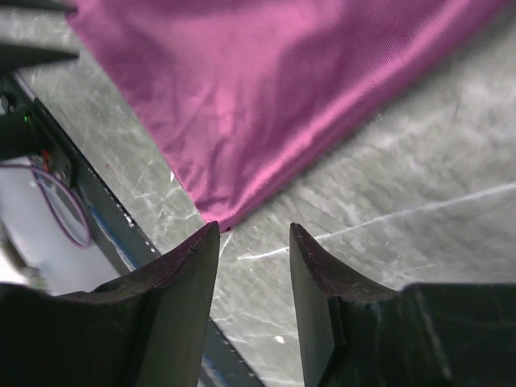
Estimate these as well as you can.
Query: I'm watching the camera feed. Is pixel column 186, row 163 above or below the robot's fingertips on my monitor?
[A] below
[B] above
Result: [B]
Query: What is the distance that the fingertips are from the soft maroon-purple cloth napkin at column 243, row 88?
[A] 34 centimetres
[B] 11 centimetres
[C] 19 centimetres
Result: [B]
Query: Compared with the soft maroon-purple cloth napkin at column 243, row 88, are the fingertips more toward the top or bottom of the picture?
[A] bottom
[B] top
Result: [A]
